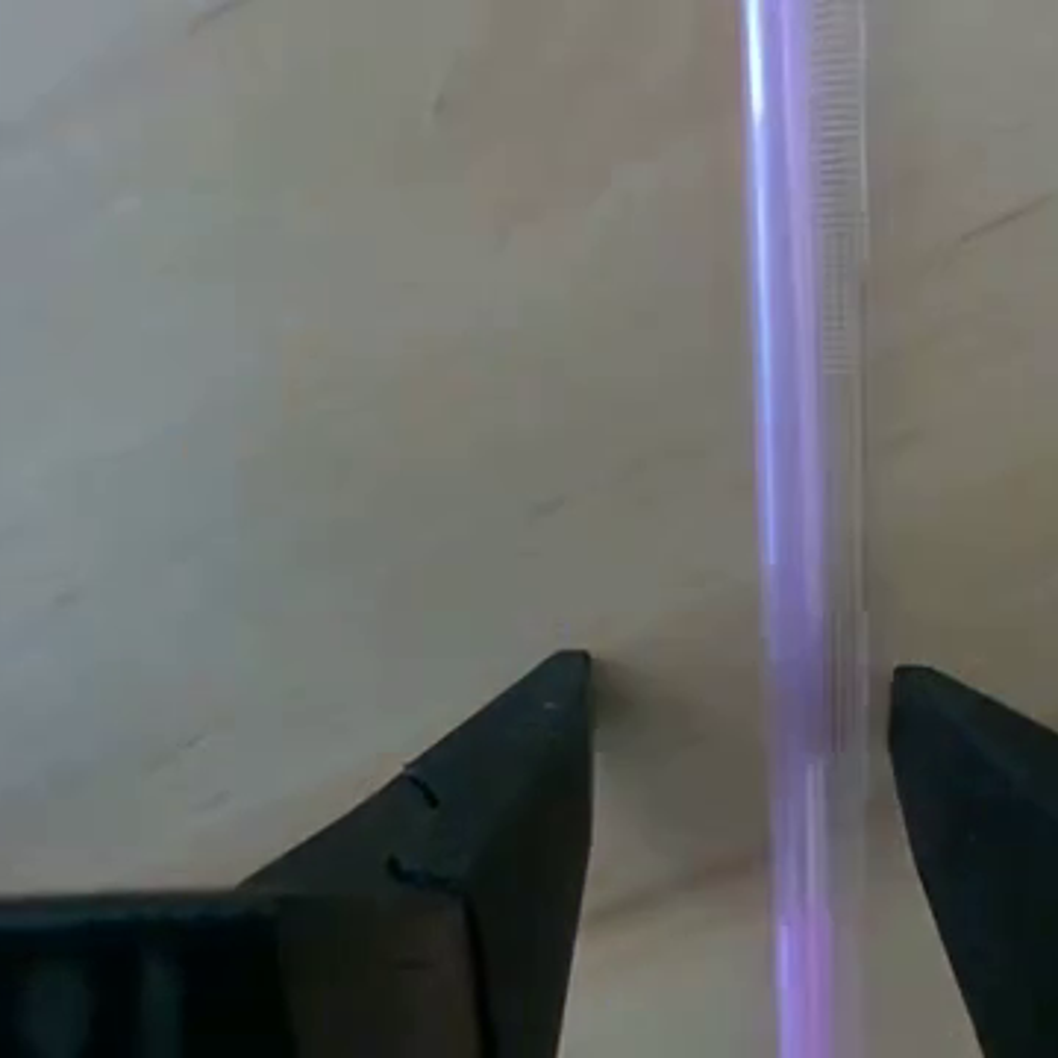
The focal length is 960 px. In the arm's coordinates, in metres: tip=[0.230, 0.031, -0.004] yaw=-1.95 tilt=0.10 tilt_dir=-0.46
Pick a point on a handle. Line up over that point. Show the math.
Handle: at (794, 501)
Where the gripper would land: (754, 703)
Gap right in the image ~ 0.003 m
Gap up in the image ~ 0.025 m
Image right, in the arm's axes = (cos(yaw), sin(yaw)) = (cos(-1.95), sin(-1.95)) = (-0.370, -0.929)
Image up, in the arm's axes = (-sin(yaw), cos(yaw)) = (0.929, -0.370)
Move = gap right * image right + gap up * image up = 0.003 * (-0.370, -0.929) + 0.025 * (0.929, -0.370) = (0.022, -0.012) m
New position = tip + move = (0.230, 0.031) + (0.022, -0.012) = (0.252, 0.019) m
Distance to move = sqrt(0.022**2 + (-0.012)**2) = 0.025 m
Already lined up (within 0.02 m)? 0.025 >= 0.02, so no
